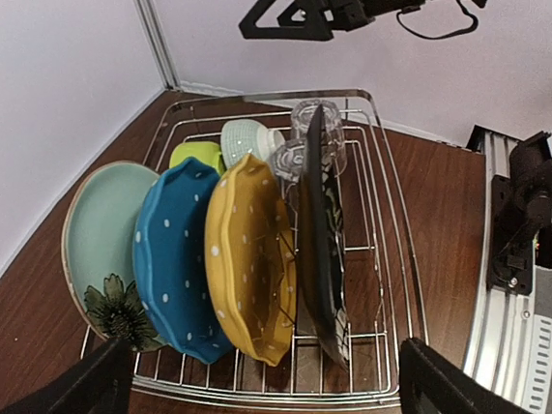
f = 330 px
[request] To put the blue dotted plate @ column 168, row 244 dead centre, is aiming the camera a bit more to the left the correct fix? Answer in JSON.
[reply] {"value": "yes"}
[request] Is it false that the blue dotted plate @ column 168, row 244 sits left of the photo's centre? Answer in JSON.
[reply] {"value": "no"}
